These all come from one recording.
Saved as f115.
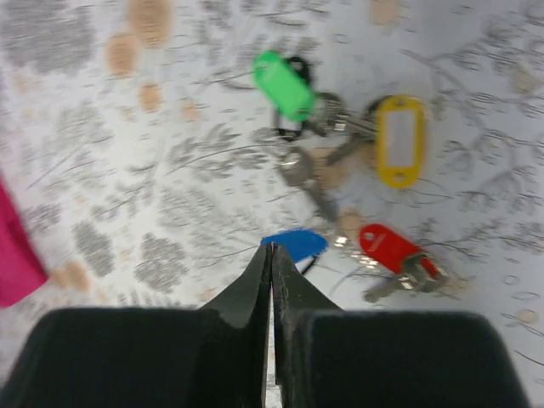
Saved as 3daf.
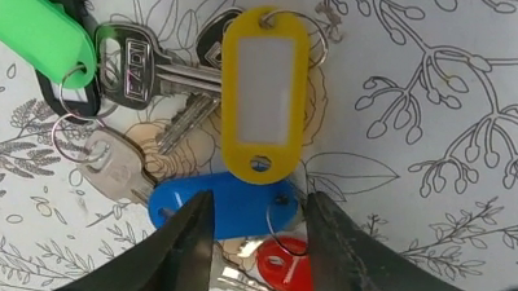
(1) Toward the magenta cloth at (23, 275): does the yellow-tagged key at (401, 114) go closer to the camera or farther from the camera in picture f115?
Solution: Farther
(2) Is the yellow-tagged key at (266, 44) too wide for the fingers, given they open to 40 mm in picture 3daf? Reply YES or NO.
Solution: NO
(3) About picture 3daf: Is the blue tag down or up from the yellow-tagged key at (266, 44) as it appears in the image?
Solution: Down
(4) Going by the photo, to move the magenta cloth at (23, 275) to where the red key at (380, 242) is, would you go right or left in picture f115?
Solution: Right
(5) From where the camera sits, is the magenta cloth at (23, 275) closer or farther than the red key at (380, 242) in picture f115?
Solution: Farther
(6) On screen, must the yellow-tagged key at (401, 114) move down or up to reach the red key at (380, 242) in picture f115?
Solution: Down
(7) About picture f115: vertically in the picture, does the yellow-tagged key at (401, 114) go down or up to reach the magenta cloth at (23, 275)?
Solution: Down
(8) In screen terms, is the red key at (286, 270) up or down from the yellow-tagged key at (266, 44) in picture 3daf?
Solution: Down
